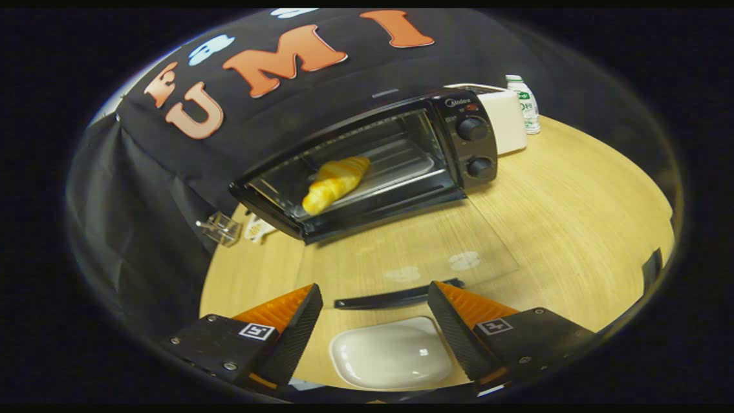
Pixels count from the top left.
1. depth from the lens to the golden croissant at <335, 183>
Around 32.6 centimeters.
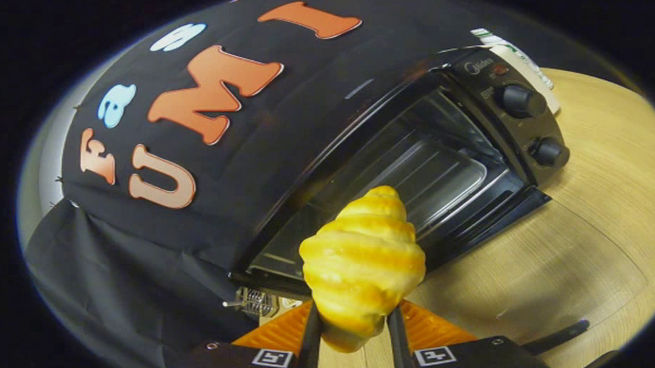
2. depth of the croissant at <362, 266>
Around 10.9 centimeters.
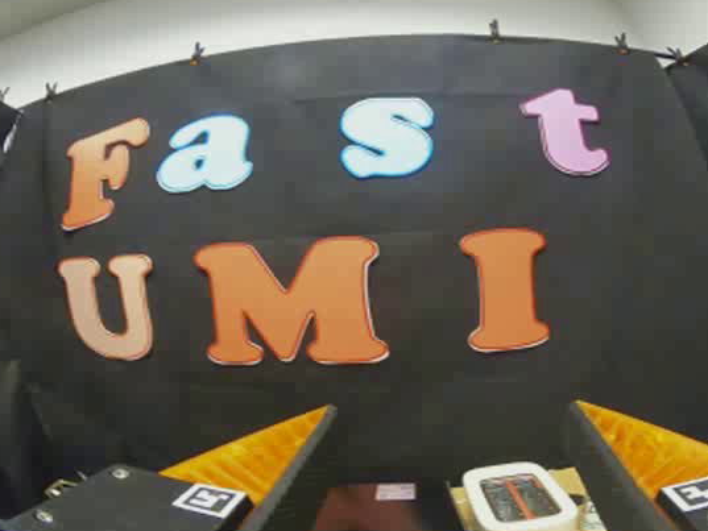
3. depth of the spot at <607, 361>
Around 81.2 centimeters.
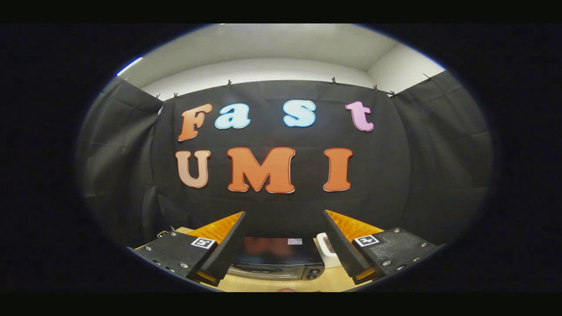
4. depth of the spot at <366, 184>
Around 80.0 centimeters.
